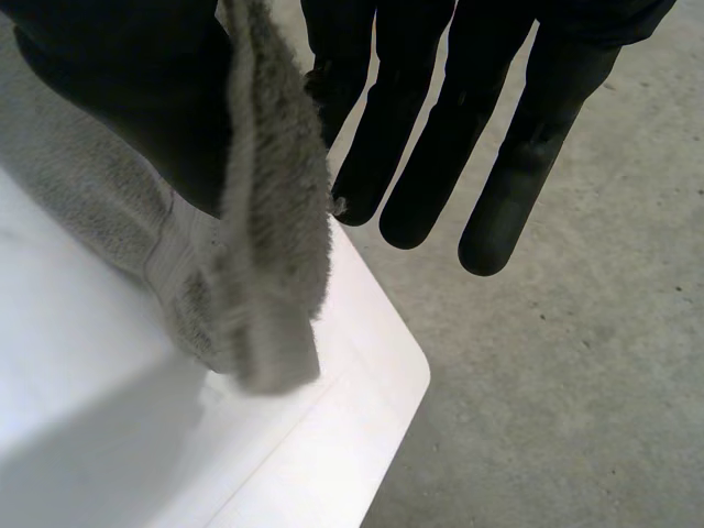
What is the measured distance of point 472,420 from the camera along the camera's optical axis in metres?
0.775

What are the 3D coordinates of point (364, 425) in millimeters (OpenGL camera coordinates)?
(21, -208, -546)

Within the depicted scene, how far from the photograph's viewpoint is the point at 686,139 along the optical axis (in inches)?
21.42

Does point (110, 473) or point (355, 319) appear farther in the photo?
point (355, 319)

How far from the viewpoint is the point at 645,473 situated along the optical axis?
2.208 feet

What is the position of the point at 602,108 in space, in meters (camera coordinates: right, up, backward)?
(0.339, 0.203, -0.572)

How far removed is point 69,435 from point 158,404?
7.0cm

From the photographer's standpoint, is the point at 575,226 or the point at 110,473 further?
the point at 575,226

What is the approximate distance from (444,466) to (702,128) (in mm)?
682

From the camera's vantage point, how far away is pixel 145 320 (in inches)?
15.26

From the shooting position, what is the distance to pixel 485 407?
758 mm

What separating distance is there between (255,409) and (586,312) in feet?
1.656

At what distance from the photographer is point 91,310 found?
0.357 meters

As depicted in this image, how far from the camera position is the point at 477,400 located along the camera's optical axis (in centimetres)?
76.0

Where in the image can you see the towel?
(276,220)

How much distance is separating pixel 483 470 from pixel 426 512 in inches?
6.86

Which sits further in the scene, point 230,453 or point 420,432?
point 420,432

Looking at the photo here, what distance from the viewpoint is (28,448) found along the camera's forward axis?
28.1 cm
